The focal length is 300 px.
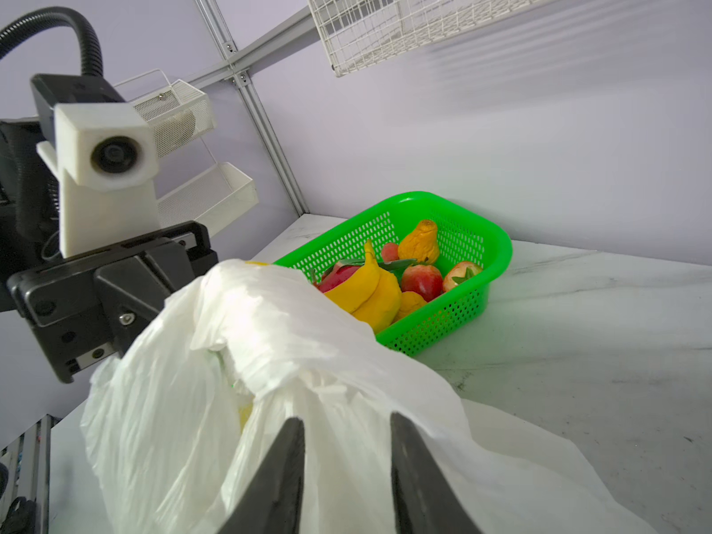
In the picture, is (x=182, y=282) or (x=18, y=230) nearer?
(x=182, y=282)

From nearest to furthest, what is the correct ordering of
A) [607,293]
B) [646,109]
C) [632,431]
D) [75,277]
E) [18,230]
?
[75,277] → [18,230] → [632,431] → [646,109] → [607,293]

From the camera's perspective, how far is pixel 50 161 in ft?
0.44

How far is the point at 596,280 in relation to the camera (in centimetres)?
39.6

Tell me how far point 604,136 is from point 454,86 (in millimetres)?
196

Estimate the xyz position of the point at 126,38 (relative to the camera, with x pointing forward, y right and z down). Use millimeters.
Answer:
(557, -453, -422)

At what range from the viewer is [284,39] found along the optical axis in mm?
555

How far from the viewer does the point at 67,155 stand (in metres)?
0.12

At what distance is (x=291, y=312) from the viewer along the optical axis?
10.6 centimetres

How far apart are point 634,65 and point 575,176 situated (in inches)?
4.89

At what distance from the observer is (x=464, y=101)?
1.444 feet

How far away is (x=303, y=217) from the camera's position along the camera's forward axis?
0.88 m

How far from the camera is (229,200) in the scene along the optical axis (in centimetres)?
61.7

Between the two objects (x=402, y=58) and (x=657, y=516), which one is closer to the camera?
(x=657, y=516)

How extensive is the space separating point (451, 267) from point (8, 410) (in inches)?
34.04

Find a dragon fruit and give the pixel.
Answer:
[337,276]

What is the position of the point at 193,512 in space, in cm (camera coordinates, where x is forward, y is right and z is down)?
(11.5, -6.3, 8.9)

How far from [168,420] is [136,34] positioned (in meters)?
0.76
